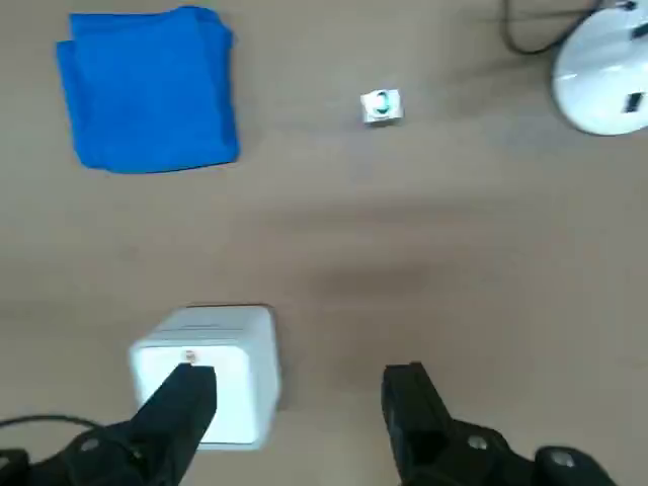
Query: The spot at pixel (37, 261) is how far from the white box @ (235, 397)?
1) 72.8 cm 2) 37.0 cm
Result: 2
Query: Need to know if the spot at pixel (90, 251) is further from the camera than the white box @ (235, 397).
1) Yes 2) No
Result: 1
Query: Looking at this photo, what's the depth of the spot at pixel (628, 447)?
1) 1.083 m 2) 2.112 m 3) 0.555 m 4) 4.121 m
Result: 3
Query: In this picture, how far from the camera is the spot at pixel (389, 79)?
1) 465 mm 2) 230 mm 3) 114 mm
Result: 1
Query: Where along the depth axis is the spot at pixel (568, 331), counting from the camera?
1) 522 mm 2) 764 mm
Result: 1
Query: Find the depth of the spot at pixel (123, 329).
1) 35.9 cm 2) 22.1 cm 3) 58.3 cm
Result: 3
